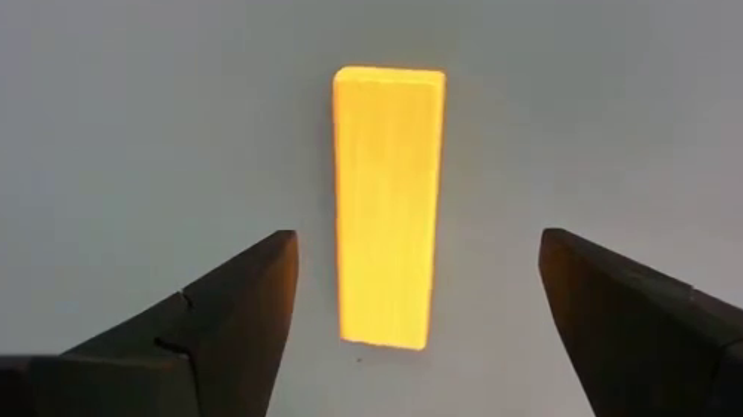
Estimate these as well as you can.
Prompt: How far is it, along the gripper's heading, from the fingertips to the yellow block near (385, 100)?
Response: Around 1.2 inches

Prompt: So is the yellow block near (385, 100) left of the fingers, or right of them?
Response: Left

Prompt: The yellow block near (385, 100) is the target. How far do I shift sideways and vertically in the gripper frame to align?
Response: 0.4 inches to the left / 1.2 inches up

